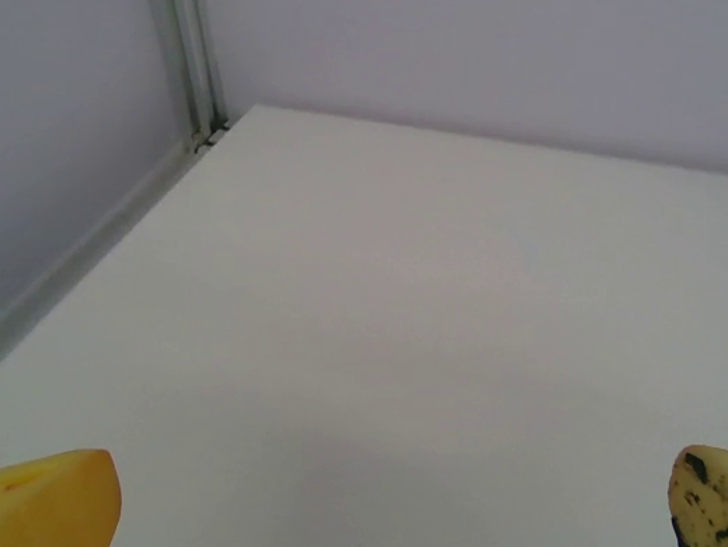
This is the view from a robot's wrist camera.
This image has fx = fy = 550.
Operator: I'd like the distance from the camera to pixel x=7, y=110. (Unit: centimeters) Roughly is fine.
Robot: 33 cm
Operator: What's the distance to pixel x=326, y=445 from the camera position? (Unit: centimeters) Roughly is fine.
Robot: 25 cm
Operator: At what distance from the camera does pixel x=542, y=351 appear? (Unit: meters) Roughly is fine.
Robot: 0.29 m
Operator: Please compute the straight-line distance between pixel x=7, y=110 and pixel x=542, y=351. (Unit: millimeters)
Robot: 335 mm
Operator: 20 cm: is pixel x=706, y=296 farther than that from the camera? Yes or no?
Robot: yes
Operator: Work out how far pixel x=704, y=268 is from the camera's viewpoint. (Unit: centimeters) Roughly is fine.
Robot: 34 cm
